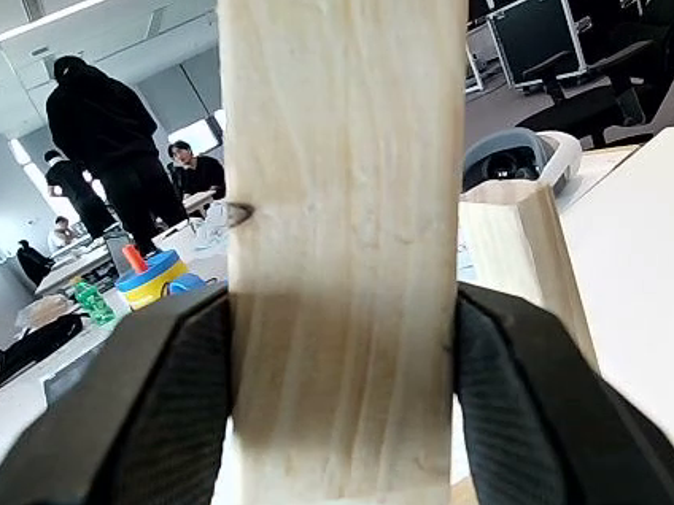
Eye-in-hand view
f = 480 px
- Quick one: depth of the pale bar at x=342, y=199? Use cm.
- roughly 8.2 cm
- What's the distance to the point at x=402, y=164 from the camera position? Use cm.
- roughly 8.1 cm
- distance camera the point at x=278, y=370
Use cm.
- roughly 8.5 cm
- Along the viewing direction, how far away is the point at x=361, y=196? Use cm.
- roughly 8.2 cm
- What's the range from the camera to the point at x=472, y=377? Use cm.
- roughly 8.0 cm
